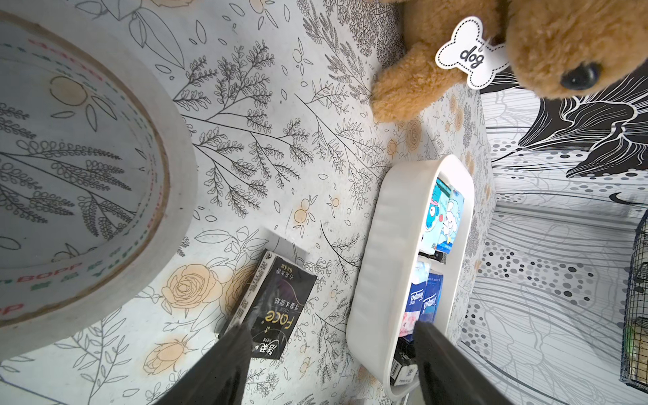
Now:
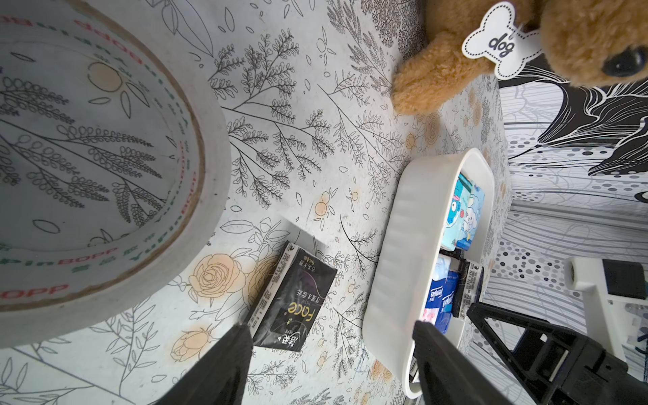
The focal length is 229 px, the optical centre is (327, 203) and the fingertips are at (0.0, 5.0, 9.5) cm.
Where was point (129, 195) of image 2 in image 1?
[96, 208]
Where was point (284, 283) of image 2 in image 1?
[261, 291]
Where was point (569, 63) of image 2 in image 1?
[531, 76]
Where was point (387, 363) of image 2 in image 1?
[371, 367]
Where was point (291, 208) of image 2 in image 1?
[269, 216]
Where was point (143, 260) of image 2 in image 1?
[105, 276]
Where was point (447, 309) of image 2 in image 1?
[429, 311]
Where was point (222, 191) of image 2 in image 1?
[187, 205]
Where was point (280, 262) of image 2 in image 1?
[258, 270]
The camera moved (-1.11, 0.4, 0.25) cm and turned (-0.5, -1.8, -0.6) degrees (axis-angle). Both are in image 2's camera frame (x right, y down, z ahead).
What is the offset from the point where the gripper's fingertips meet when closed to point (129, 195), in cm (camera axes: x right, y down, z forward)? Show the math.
Same point in image 1: (96, 208)
Lens distortion: small
Without the rotation = (96, 208) rotated by (0.5, 1.8, 0.6) degrees = (110, 204)
Parallax in x = 110 - 129 = -19 px
Pixels from centre = 110 - 327 = -217 px
Depth = (focal length × move right - pixels from centre × move ahead) / parallax = (229 × (-1.11) - (-217) × 0.25) / (-19) = (-254.19 - (-54.25)) / (-19) = -199.94 / (-19) = 10.5 cm
Right of the camera = (x - centre x) × depth / focal length = (129 - 327) × 10.5 / 229 = -9.1 cm
Down from the camera = (y - centre y) × depth / focal length = (195 - 203) × 10.5 / 229 = -0.4 cm
From the fingertips = (right, down, depth) - fingertips = (-9.1, -0.4, 10.5) - (0.0, 5.0, 9.5) = (-9.1, -5.4, 1.0) cm
Would the fingertips close on that exact spot? no
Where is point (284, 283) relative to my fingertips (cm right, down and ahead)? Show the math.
Same point in image 1: (261, 291)
Lens distortion: small
Without the rotation = (261, 291) rotated by (0.5, 1.8, 0.6) degrees = (268, 287)
Parallax in x = 268 - 284 = -16 px
Pixels from centre = 268 - 327 = -59 px
Depth = (focal length × move right - pixels from centre × move ahead) / parallax = (229 × (-1.11) - (-59) × 0.25) / (-16) = (-254.19 - (-14.75)) / (-16) = -239.44 / (-16) = 15.0 cm
Right of the camera ≈ -2.8 cm
Down from the camera ≈ 4.8 cm
From the fingertips = (right, down, depth) - fingertips = (-2.8, 4.8, 15.0) - (0.0, 5.0, 9.5) = (-2.8, -0.2, 5.5) cm
Would the fingertips close on that exact spot? no
